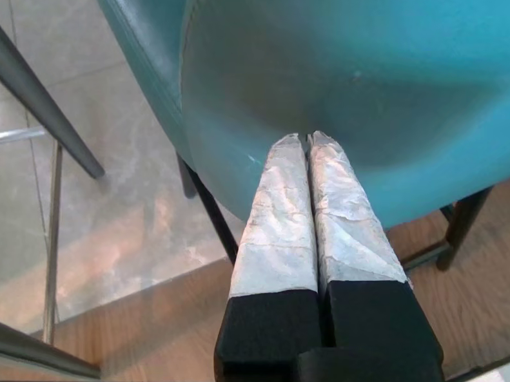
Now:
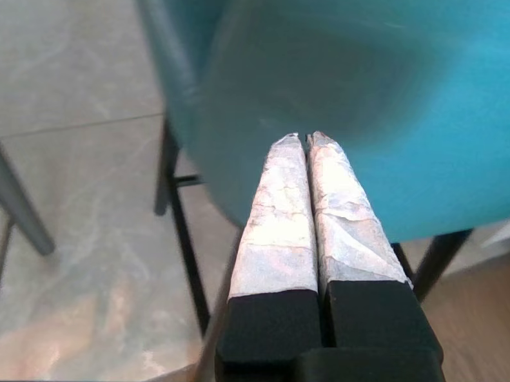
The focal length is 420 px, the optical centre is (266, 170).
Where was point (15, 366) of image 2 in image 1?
[85, 266]
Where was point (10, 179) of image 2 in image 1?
[49, 105]
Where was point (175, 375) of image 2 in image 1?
[216, 264]
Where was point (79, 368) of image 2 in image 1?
[136, 263]
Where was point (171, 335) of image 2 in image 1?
[210, 232]
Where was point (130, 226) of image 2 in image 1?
[165, 147]
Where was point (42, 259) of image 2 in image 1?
[95, 181]
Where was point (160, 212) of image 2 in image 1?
hidden
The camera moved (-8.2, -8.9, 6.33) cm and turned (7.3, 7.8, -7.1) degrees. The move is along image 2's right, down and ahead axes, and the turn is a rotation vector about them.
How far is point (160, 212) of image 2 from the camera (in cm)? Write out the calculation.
Same point in image 1: hidden, so can't triangulate
Depth by eye ≈ 91.3 cm
